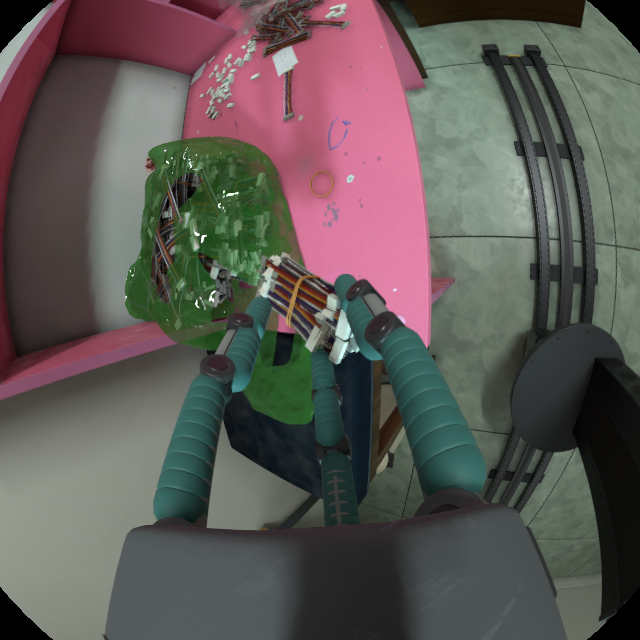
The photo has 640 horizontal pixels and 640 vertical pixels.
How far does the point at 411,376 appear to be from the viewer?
6.5cm

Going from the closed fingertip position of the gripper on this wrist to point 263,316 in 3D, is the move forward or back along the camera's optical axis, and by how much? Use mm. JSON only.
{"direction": "back", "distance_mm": 20}

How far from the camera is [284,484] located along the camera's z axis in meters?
0.81

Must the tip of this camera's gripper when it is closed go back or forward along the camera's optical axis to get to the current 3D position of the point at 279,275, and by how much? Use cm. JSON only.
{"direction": "forward", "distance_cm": 3.5}

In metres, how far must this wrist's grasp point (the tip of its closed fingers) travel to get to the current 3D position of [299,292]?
0.03

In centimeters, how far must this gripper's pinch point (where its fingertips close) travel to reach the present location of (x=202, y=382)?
9.2

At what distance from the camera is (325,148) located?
24.2 centimetres

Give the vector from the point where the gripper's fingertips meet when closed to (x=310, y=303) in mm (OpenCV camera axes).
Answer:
(0, -16, 13)

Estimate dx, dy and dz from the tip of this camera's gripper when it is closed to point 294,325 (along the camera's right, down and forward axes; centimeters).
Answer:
(-1.3, 0.0, 3.0)

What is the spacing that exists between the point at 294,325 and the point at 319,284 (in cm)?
3.9

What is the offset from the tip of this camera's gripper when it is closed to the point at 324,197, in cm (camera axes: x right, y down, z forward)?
(1.2, -14.1, 9.2)

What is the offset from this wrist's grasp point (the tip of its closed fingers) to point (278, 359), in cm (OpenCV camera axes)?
(-5.3, 5.3, 19.2)

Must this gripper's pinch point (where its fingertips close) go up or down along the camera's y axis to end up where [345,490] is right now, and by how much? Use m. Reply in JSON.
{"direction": "down", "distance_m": 0.074}

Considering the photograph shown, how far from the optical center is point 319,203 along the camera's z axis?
0.26 m

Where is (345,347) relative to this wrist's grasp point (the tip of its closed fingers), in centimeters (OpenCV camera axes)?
(2.5, 1.5, 0.5)

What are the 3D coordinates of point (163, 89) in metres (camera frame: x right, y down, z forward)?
(-0.372, -0.548, 0.329)

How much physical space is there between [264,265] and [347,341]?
102 millimetres

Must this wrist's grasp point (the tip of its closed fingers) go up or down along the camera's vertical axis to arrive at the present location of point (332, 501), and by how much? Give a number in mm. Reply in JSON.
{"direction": "down", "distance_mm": 77}

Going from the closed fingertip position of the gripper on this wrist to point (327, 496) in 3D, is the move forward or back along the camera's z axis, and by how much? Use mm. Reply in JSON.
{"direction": "back", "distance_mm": 71}

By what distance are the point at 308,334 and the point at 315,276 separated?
4.6cm
